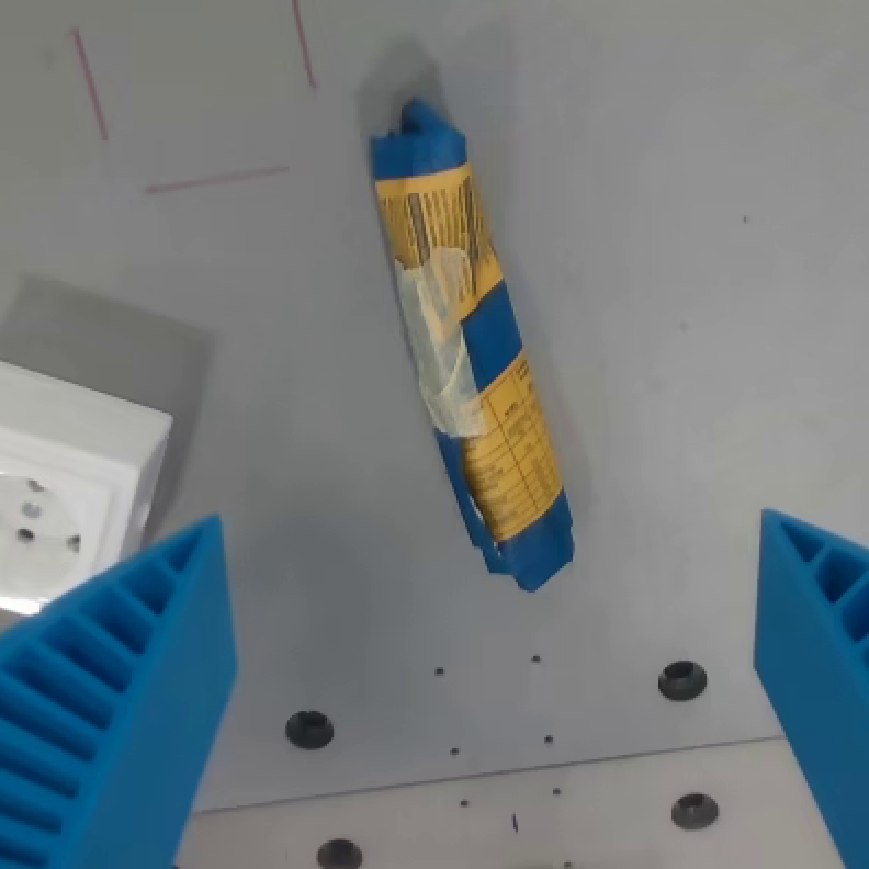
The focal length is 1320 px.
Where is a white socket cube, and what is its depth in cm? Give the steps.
Pixel: (40, 466)
Edge pixels: (3, 605), (63, 383)
Span in the image = √((63 − 3)² + (605 − 383)²) = 230 px
Actual span ≈ 7.4 cm
Distance = focal length × actual span / span in the image = 1320 × 7.4 / 230 = 42.5 cm
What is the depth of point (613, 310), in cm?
42.8
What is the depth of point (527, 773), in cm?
50.9
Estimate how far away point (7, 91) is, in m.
0.396
